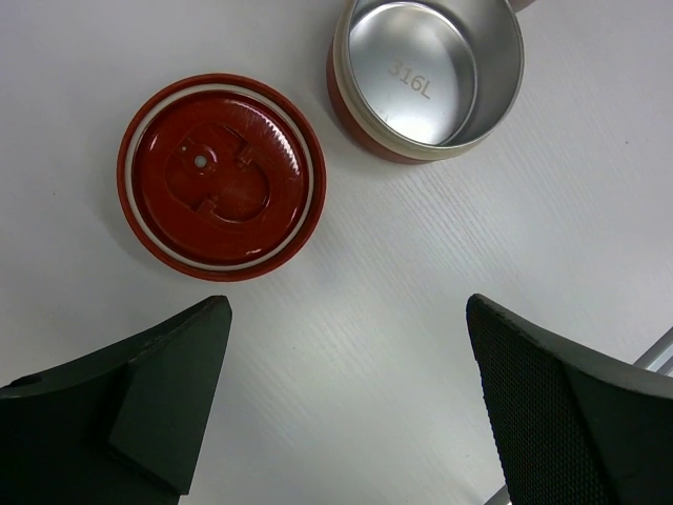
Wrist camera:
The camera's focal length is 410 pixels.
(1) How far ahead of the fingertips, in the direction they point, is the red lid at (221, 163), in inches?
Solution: 4.4
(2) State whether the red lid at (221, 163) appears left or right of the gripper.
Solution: left
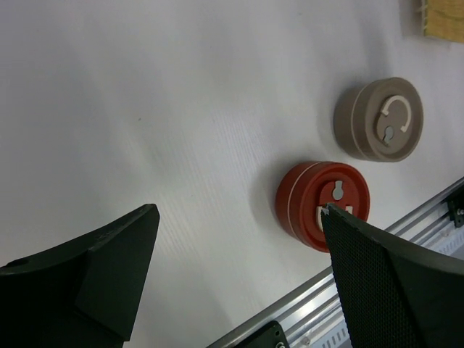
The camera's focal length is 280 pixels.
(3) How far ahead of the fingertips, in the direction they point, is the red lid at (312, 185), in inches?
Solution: 5.1
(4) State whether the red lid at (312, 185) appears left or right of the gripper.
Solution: right
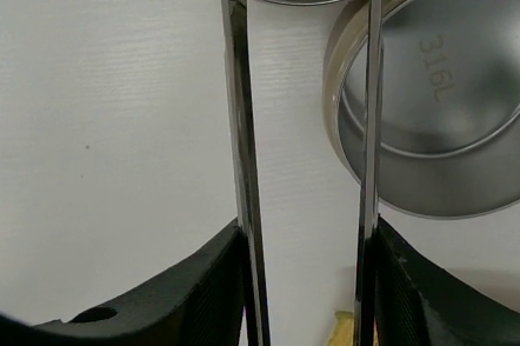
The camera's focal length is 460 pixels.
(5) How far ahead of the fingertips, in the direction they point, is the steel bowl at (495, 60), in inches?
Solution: 3.9
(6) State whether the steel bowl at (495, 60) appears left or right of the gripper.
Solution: right
